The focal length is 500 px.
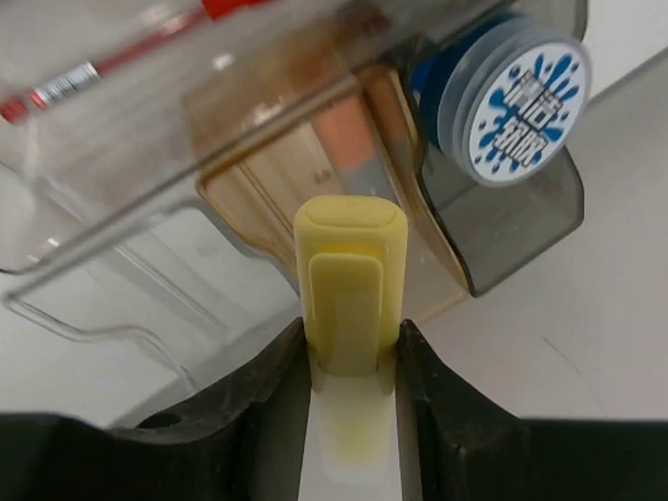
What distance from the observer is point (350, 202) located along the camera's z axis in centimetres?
10.7

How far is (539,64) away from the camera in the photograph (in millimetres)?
178

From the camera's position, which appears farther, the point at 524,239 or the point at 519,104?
the point at 524,239

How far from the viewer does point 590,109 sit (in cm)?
33.7

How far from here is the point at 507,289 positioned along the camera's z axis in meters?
0.326

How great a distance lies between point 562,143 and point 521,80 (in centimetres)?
4.7

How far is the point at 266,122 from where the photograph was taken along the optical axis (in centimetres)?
17.2

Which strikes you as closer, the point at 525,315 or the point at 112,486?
the point at 112,486

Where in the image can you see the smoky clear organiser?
(115, 147)

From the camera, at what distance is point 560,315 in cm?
30.1

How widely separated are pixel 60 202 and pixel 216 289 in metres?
0.099

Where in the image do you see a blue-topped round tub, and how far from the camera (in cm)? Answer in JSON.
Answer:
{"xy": [526, 104], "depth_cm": 18.8}

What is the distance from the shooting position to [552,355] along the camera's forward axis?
0.291 meters

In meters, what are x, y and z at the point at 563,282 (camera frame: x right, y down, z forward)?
(0.149, 0.021, 0.311)

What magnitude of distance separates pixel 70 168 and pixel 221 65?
3.06 inches

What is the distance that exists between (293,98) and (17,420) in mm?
152

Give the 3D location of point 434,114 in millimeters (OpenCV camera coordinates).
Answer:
(40, -53, 195)

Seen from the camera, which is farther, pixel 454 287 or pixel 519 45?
pixel 454 287

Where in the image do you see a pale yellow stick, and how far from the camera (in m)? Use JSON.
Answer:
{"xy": [350, 273], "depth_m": 0.107}

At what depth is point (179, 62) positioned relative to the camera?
205 mm
